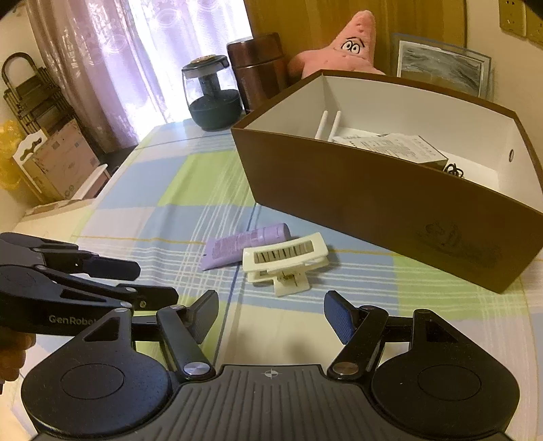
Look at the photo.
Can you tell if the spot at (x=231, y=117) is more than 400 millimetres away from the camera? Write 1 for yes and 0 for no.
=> 1
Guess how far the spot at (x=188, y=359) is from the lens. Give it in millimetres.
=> 60 millimetres, roughly.
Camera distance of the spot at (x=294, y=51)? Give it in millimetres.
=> Approximately 447 millimetres.
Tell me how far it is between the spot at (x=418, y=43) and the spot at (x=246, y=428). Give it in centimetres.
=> That's roughly 60.5 centimetres.
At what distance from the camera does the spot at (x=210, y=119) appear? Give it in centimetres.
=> Around 50.3 centimetres.
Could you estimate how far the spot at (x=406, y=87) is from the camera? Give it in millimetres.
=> 302 millimetres from the camera.
